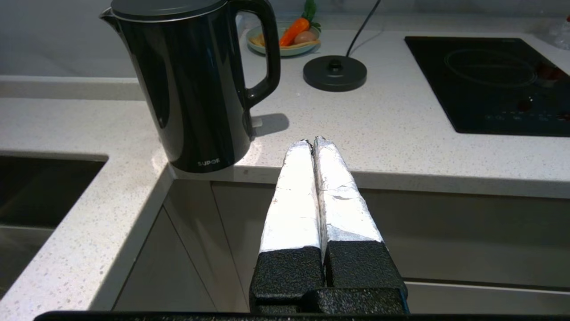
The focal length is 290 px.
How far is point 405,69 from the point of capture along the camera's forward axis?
67.2 cm

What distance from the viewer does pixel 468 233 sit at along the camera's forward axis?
0.55 m

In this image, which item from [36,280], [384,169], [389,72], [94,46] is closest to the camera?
[36,280]

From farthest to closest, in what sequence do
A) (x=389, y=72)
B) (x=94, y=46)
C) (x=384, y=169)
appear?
(x=389, y=72), (x=94, y=46), (x=384, y=169)

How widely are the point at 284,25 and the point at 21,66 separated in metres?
0.63

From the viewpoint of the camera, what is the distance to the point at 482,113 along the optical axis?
1.762 feet

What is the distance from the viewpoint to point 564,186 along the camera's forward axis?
1.414 feet

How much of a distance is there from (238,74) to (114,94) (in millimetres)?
343

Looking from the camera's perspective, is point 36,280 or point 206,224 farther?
point 206,224

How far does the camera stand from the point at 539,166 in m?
0.44

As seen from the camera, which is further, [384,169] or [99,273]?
[384,169]

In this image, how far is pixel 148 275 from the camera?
44.4 cm

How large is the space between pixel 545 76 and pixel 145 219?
849 millimetres

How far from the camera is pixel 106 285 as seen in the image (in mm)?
322

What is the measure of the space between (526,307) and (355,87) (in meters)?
0.77

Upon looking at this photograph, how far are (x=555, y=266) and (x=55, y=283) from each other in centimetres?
89.0

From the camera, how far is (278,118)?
0.54 metres

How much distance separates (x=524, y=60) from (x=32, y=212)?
1.17 meters

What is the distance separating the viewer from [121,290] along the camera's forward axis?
13.99 inches

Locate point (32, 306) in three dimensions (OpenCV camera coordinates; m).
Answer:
(-0.265, 0.148, 0.294)

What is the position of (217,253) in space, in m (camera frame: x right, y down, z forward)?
(-0.167, 0.218, 0.701)

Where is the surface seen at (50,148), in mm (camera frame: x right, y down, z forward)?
(-395, -26, 474)

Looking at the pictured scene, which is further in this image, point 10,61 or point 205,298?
point 205,298
